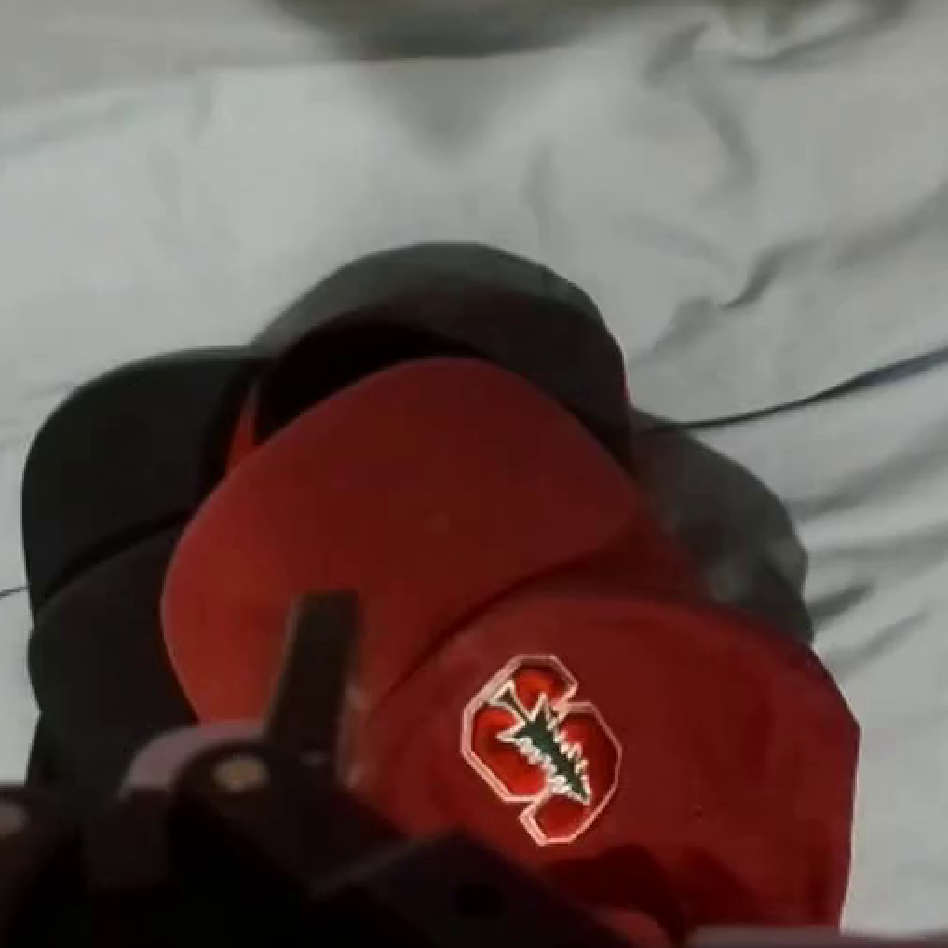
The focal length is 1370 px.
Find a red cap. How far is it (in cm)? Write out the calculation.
Position in the image: (591, 721)
Edges: (229, 475), (849, 815)
Span in the image = sqrt((849 - 229)^2 + (815 - 475)^2) = 707 px
Actual span: about 19.3 cm
Distance from the camera = focal length * actual span / span in the image = 1370 * 19.3 / 707 = 37.4 cm
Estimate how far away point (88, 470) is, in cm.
48.2
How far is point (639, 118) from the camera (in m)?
0.435
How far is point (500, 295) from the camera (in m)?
0.454
